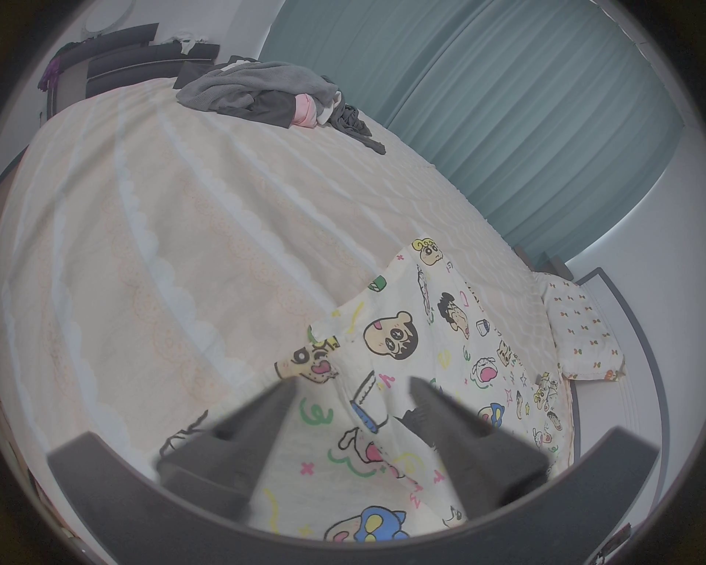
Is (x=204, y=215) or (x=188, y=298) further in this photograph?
(x=204, y=215)

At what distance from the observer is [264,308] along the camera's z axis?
0.384 ft

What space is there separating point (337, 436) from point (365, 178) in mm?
355

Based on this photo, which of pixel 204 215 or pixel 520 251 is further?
pixel 520 251

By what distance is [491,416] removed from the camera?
153 mm

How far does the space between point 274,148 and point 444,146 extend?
129.6 centimetres

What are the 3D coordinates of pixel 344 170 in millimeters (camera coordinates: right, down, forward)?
(-12, -188, 292)

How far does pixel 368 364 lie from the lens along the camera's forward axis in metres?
0.121

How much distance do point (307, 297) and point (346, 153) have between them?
1.140 feet

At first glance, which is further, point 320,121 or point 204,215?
point 320,121

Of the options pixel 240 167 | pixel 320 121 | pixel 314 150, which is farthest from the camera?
pixel 320 121

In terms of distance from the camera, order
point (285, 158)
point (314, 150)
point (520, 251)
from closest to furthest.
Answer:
point (285, 158)
point (314, 150)
point (520, 251)

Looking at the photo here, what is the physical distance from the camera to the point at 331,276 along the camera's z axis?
158 mm

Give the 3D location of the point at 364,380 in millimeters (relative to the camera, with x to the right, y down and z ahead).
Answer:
(8, 63, 113)

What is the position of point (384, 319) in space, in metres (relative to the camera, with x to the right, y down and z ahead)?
(0.026, 0.029, 0.147)

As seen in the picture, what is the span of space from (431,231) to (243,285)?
31.1 centimetres

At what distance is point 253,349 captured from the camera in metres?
0.102

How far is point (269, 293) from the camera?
12.3cm

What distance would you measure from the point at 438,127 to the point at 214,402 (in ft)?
5.071

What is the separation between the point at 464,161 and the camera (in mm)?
1021

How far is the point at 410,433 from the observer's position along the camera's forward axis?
4.10 inches

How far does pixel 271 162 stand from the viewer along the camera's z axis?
20.9 cm
